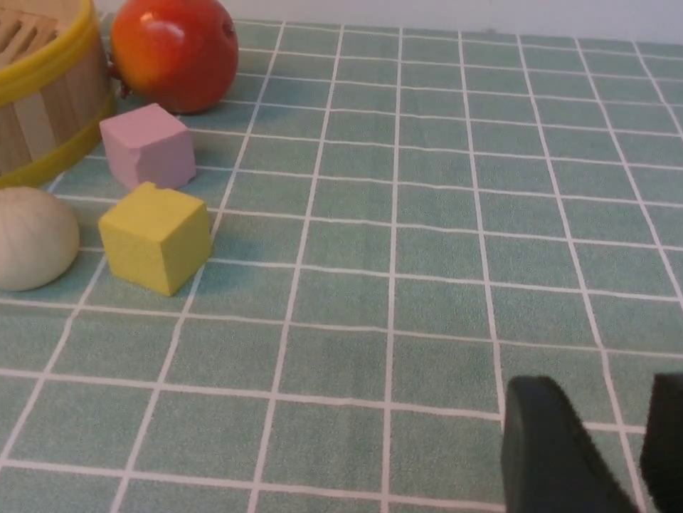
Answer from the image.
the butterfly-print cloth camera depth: Not in the image
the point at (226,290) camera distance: 0.313 m
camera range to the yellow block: 0.286 m
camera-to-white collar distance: Not found
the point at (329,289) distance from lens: 0.316 m
